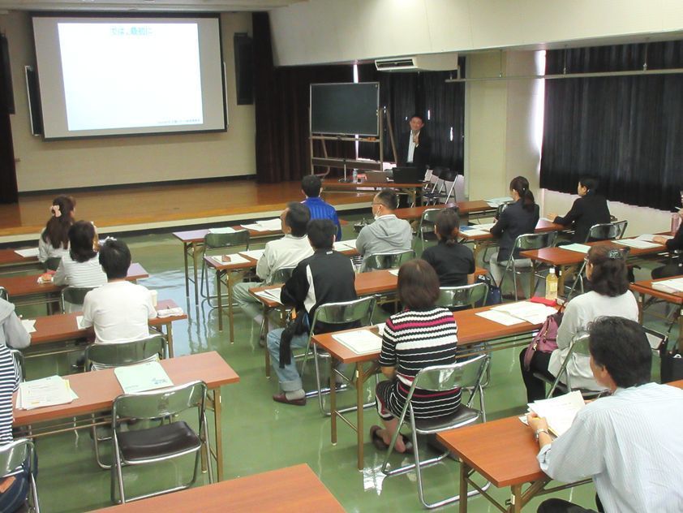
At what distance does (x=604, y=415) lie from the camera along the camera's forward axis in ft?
6.82

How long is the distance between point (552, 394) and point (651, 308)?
9.26 ft

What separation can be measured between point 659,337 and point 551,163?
15.1ft

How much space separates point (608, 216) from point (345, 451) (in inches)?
156

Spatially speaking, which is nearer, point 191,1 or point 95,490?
point 95,490

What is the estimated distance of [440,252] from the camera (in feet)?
15.7

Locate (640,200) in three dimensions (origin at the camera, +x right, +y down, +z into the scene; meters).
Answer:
(3.36, -0.63, 7.83)

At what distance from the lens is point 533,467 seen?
7.68ft

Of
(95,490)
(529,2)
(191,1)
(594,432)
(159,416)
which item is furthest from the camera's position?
(191,1)

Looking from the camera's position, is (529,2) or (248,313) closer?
(248,313)

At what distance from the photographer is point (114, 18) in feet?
35.6

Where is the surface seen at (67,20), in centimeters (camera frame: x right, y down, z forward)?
(-413, -355, 1049)

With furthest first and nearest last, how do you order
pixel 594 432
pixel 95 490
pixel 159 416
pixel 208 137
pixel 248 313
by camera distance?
pixel 208 137
pixel 248 313
pixel 95 490
pixel 159 416
pixel 594 432

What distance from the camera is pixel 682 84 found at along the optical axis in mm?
7156

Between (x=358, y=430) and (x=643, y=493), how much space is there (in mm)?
1802

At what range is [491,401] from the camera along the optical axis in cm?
444

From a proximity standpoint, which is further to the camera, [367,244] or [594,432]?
[367,244]

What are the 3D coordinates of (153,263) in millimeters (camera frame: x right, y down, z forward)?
(-2242, 82, 8312)

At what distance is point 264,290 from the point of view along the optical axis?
4.75 metres

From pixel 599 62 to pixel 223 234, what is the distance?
16.1ft

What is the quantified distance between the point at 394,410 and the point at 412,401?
146 mm

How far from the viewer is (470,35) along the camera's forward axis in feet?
25.0

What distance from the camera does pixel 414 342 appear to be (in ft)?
10.6
